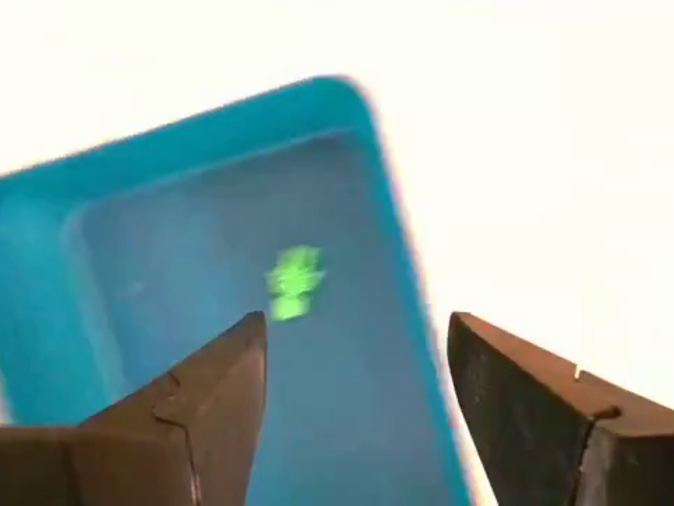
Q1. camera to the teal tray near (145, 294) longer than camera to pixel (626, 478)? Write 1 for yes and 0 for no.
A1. 1

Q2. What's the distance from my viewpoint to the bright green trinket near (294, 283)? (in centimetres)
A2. Looks like 23.4 centimetres.

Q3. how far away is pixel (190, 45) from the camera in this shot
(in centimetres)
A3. Looks like 22.9 centimetres.

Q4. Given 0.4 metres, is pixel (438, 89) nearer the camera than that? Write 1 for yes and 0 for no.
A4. 1

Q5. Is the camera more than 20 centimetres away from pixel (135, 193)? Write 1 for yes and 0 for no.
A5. 1

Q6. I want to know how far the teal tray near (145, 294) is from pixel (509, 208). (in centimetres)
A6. They're about 19.3 centimetres apart.

